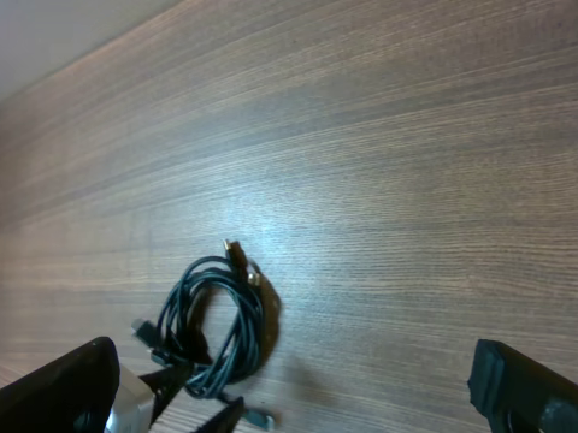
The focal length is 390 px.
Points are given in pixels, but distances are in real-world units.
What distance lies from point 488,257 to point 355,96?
0.18 metres

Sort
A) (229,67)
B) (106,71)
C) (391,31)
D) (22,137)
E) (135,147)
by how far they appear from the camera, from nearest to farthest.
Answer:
(391,31)
(229,67)
(135,147)
(106,71)
(22,137)

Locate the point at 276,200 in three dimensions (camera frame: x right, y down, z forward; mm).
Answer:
(-12, -16, 389)

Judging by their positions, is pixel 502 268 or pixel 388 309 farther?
pixel 388 309

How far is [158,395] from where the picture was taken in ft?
0.95

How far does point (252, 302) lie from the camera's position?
369 mm

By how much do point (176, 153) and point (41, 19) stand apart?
1.044 ft

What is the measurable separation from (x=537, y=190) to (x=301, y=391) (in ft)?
0.82

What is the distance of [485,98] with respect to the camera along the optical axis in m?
0.29

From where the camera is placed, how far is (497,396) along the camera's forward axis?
0.08 meters

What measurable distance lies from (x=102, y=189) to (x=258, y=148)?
27.9cm

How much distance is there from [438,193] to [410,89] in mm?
94

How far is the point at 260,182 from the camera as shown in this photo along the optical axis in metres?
0.40

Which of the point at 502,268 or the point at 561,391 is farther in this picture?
the point at 502,268

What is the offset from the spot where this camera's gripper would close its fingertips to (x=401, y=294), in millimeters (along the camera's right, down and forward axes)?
(87, 27, 212)

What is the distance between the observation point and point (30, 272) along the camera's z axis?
64.2 centimetres

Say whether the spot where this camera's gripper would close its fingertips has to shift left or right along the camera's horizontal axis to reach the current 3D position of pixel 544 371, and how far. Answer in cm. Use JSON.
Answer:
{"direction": "right", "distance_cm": 4.7}

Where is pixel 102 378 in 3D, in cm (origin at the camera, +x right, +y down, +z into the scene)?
(-4.2, 3.6, 8.8)

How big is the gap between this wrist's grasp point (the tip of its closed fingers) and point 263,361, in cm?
29.5

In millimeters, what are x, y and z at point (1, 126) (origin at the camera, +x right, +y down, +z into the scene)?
(-579, -181, 798)

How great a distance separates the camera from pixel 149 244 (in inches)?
19.16

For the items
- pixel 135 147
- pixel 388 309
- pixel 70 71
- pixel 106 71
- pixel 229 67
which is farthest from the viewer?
pixel 70 71

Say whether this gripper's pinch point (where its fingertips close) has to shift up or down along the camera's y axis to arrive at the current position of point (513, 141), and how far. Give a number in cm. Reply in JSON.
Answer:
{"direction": "up", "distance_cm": 8.9}

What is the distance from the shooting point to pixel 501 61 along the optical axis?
290 mm

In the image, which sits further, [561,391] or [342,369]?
[342,369]

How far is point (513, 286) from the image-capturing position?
265 millimetres

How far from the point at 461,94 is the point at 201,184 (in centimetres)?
28.5
